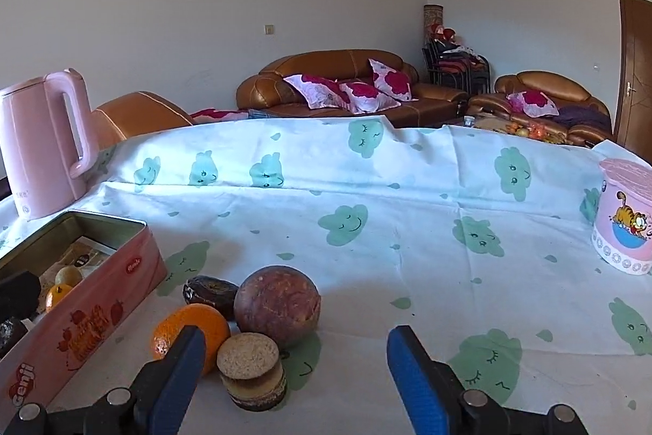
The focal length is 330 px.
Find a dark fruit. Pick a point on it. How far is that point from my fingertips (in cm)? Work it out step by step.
Where the fingertips would meet: pixel (297, 335), depth ~ 12.9 cm
Dark fruit: pixel (277, 304), depth ~ 17.1 cm
Forward = object depth - fingertip depth = 17.1 - 12.9 = 4.2 cm
Right of the fingertips ~ -1.0 cm
Down from the fingertips ~ -0.5 cm
Total distance = sqrt(forward**2 + right**2 + down**2) = sqrt(4.2**2 + (-1.0)**2 + (-0.5)**2) = 4.3 cm
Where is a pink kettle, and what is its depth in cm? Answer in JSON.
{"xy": [43, 165], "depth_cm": 38.4}
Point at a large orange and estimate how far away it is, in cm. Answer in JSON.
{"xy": [202, 316], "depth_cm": 16.8}
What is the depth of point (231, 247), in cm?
28.7
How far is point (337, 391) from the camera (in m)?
0.16
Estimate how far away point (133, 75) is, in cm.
188.7
